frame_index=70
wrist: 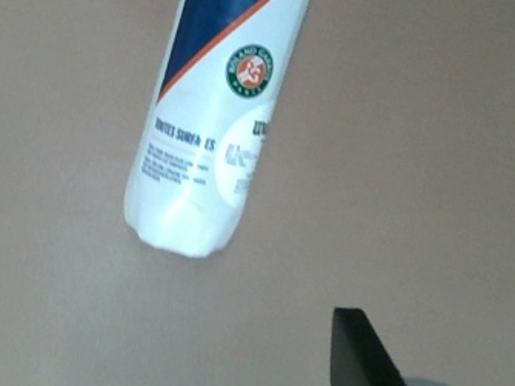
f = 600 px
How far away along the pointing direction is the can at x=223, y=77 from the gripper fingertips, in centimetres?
17 centimeters

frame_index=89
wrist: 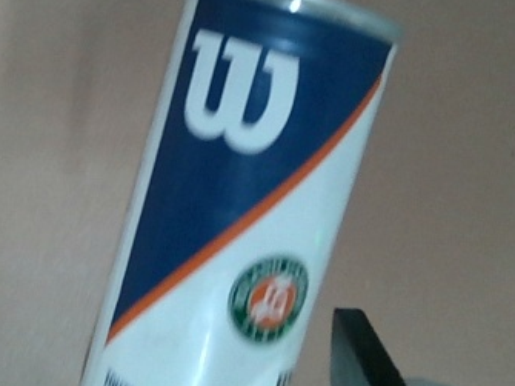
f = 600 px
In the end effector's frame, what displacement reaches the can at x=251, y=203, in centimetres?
right: 3 centimeters, up: 3 centimeters, forward: 2 centimeters

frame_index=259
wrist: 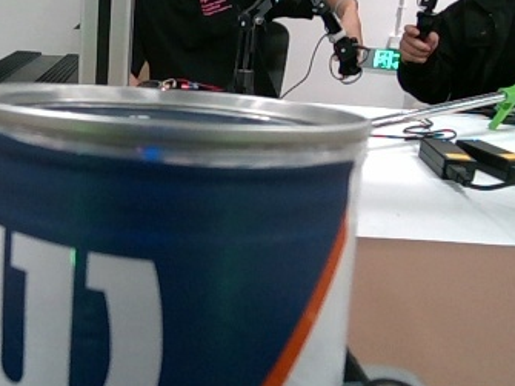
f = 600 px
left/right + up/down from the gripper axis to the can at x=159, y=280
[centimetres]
right: 1 centimeter, up: 5 centimeters

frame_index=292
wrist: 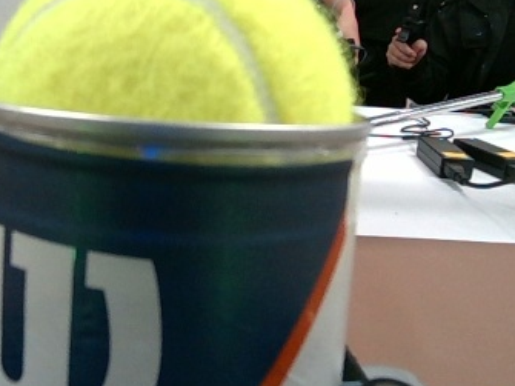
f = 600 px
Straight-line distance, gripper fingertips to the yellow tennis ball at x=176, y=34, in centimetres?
11 centimeters

